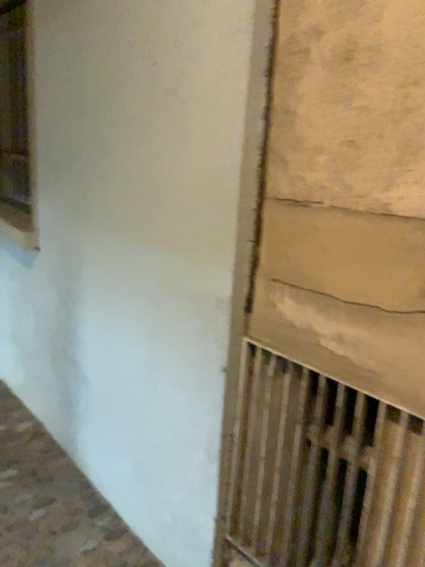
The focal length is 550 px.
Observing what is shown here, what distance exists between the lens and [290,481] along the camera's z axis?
142 centimetres

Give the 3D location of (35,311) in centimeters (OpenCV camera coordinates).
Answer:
(-97, 15, 304)

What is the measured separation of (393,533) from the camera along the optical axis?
1182mm

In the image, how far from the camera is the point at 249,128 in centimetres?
133

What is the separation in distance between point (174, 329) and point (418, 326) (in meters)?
0.82

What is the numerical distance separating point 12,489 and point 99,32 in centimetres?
187

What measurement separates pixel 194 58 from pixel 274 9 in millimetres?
285

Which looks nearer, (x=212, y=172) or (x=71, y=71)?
(x=212, y=172)

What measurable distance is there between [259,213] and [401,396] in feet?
1.83

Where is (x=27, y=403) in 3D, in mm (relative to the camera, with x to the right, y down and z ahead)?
(-1067, 695, 3192)

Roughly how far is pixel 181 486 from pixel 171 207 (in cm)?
88

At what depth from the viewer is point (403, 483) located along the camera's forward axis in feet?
3.76

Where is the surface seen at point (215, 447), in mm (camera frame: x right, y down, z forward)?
(9, 471, 1584)

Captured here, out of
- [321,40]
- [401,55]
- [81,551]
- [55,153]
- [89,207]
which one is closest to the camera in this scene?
[401,55]

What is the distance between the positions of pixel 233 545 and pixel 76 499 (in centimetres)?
91

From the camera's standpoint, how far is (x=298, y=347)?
1.33 meters

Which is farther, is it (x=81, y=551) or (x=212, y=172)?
(x=81, y=551)

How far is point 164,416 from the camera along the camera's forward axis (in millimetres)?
1826

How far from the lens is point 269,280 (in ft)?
4.57

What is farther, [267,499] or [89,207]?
[89,207]

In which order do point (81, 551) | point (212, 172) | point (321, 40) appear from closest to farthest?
point (321, 40) → point (212, 172) → point (81, 551)

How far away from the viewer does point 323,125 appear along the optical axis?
3.97 feet

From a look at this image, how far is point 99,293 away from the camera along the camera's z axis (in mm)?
2219
